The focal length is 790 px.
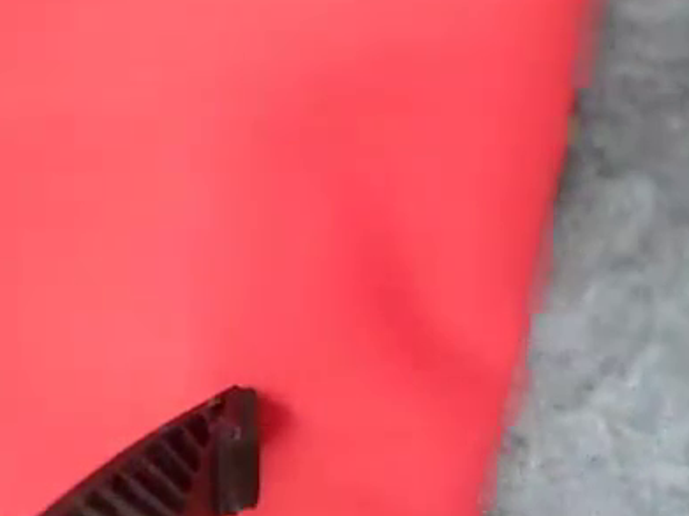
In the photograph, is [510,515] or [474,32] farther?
[510,515]

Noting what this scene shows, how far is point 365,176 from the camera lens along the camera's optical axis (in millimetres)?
126

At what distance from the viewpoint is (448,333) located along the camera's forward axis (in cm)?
14.4

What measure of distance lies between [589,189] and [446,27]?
0.036 meters

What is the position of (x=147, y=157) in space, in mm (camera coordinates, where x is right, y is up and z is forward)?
(-31, 16, 126)

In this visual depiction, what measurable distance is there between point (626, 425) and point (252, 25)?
3.89 inches

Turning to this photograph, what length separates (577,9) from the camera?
124 millimetres

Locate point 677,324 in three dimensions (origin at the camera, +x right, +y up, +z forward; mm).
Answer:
(59, -12, 143)

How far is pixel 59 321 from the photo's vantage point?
13.9cm

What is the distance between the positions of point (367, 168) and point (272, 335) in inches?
1.37

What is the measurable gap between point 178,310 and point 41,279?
0.079 ft

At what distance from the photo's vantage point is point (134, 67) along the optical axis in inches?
4.80

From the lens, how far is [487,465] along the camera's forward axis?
0.154m

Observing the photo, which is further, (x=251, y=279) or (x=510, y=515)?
(x=510, y=515)

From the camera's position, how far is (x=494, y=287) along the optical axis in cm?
14.0

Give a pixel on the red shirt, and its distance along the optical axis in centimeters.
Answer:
(177,129), 12.4 centimeters

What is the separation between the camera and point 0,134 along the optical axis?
125 mm
